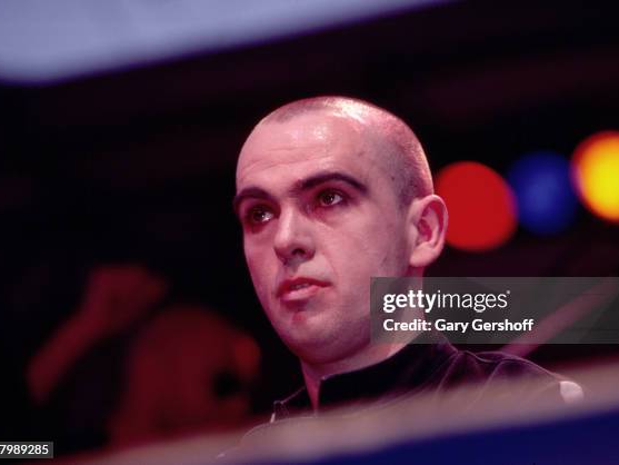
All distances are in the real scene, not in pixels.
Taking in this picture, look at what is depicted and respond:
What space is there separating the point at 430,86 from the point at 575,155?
2.38 feet

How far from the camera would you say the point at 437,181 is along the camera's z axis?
549 centimetres

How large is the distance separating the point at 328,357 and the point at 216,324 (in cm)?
338

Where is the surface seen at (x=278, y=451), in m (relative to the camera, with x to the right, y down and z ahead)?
(-0.03, 0.23, 1.71)

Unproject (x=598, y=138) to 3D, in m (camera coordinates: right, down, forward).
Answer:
(0.98, -0.32, 5.40)

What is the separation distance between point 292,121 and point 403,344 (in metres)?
0.53

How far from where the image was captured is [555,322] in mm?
3567

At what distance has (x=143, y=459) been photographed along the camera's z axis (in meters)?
3.54

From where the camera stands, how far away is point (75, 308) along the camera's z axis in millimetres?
6394

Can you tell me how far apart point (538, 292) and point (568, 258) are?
77.5 inches

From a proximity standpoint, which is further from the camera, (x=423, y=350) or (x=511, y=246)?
(x=511, y=246)

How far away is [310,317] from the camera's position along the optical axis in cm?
316

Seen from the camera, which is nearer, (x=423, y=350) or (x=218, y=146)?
(x=423, y=350)

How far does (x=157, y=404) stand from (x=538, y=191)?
1759mm

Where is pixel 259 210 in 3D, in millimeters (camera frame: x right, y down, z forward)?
(-103, -45, 3297)

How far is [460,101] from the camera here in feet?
19.9

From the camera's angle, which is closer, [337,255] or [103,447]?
[337,255]

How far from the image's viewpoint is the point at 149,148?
20.9 ft

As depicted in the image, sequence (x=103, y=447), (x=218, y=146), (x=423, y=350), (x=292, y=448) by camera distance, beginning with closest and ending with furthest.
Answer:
1. (x=292, y=448)
2. (x=423, y=350)
3. (x=103, y=447)
4. (x=218, y=146)

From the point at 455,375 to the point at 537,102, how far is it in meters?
2.81

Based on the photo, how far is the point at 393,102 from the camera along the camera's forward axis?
19.1 ft

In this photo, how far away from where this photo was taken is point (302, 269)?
3.17 meters

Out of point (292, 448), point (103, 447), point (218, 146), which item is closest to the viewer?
point (292, 448)
